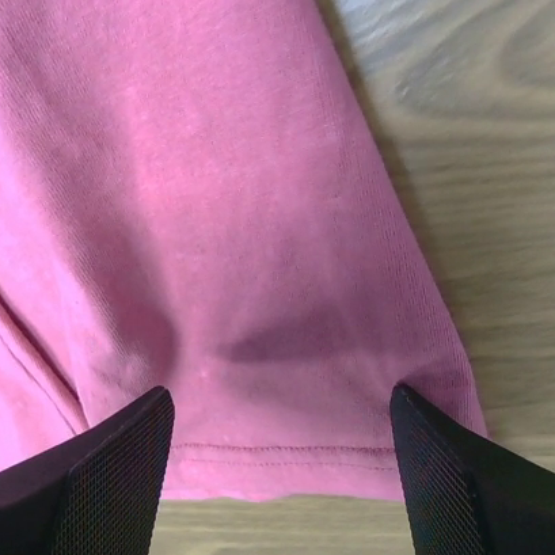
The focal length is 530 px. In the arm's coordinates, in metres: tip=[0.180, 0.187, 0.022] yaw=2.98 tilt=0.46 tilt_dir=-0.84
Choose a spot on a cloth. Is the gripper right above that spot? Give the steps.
Cloth: at (126, 197)
Spot straight below the gripper: (290, 380)
Offset right in the picture ~ -0.047 m
Offset up in the picture ~ 0.049 m
Picture right, in the arm's axes = (cos(yaw), sin(yaw)) = (cos(2.98), sin(2.98)) = (-0.987, 0.161)
Picture up, in the arm's axes = (-sin(yaw), cos(yaw)) = (-0.161, -0.987)
Move = offset right * picture right + offset up * picture up = -0.047 * (-0.987, 0.161) + 0.049 * (-0.161, -0.987) = (0.038, -0.056) m
New position = tip + move = (0.180, 0.187) + (0.038, -0.056) = (0.218, 0.131) m
Distance to move = sqrt(0.038**2 + (-0.056)**2) = 0.068 m
Lined up (within 0.02 m)? 0.068 >= 0.02, so no
